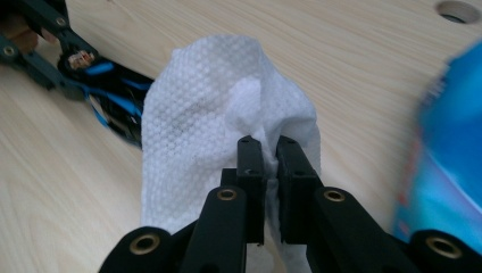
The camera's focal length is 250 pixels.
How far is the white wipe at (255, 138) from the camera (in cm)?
13.2
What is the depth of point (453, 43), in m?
0.26
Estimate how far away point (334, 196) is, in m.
0.07
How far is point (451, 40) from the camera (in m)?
0.26
